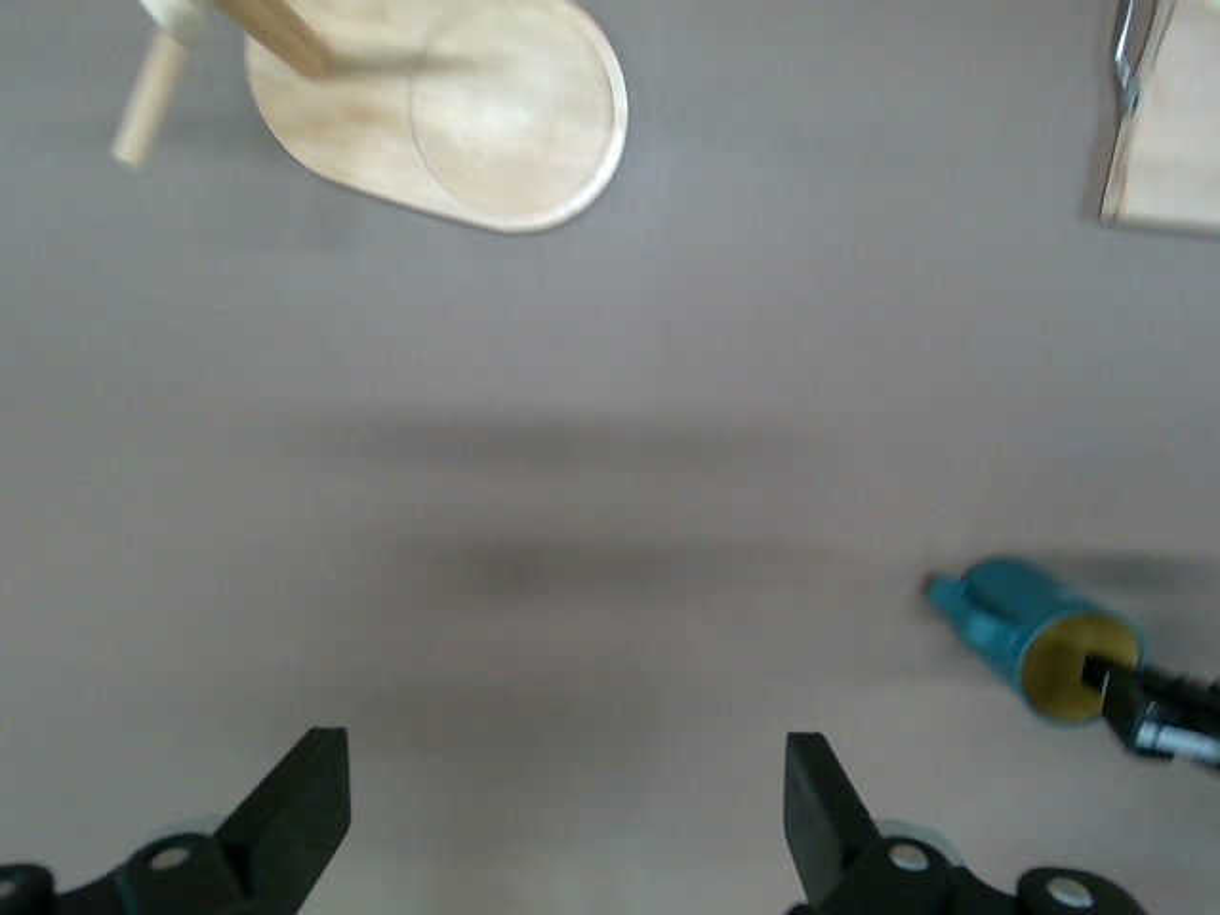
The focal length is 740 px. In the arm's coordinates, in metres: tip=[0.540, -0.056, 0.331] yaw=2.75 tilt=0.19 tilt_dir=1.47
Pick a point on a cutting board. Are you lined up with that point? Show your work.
Cutting board: at (477, 113)
Spot straight below the gripper: (571, 424)
Gap right in the image ≈ -0.047 m
Gap up in the image ≈ 0.188 m
Image right, in the arm's axes = (cos(yaw), sin(yaw)) = (cos(2.75), sin(2.75)) = (-0.924, 0.382)
Image up, in the arm's axes = (-sin(yaw), cos(yaw)) = (-0.382, -0.924)
Move = gap right * image right + gap up * image up = -0.047 * (-0.924, 0.382) + 0.188 * (-0.382, -0.924) = (-0.028, -0.192) m
New position = tip + move = (0.540, -0.056) + (-0.028, -0.192) = (0.512, -0.248) m
Distance to move = sqrt((-0.028)^2 + (-0.192)^2) = 0.194 m
Lined up (within 0.02 m)? 0.194 >= 0.02, so no
